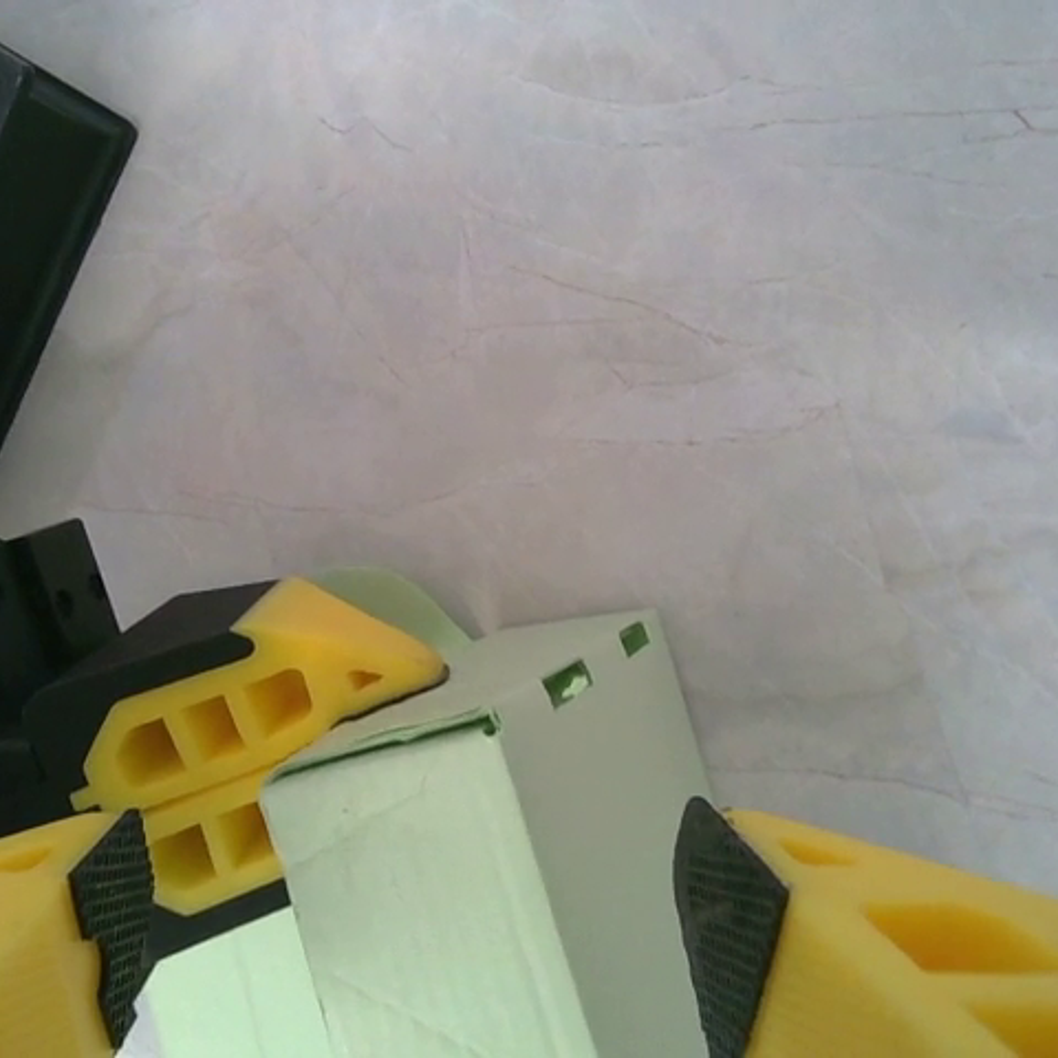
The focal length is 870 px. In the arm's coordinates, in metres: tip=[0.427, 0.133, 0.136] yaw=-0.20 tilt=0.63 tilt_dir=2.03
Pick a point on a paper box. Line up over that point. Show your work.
Paper box: pixel (455, 902)
Going straight down, the gripper lands at: (478, 807)
Gap right in the picture ~ -0.004 m
Gap up in the picture ~ -0.014 m
Picture right, in the arm's axes = (cos(yaw), sin(yaw)) = (cos(-0.20), sin(-0.20)) = (0.980, -0.199)
Picture up, in the arm's axes = (-sin(yaw), cos(yaw)) = (0.199, 0.980)
Move = gap right * picture right + gap up * picture up = -0.004 * (0.980, -0.199) + (-0.014) * (0.199, 0.980) = (-0.007, -0.013) m
Target = tip + move = (0.427, 0.133) + (-0.007, -0.013) = (0.420, 0.120) m
Distance to move = sqrt((-0.007)**2 + (-0.013)**2) = 0.015 m
Lined up already (within 0.02 m)? 0.015 < 0.02, so yes
